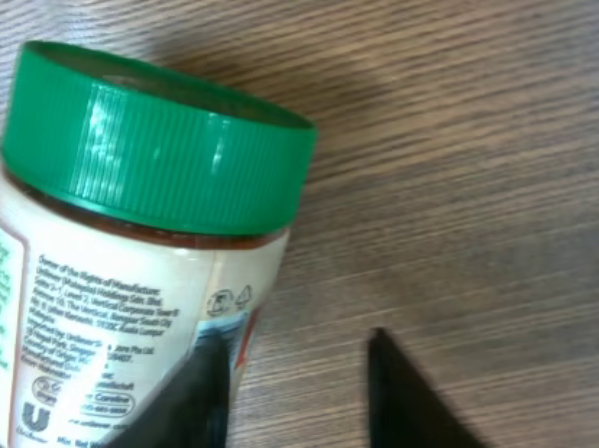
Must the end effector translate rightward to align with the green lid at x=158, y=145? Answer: No
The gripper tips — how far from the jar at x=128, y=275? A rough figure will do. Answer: 0.04 m
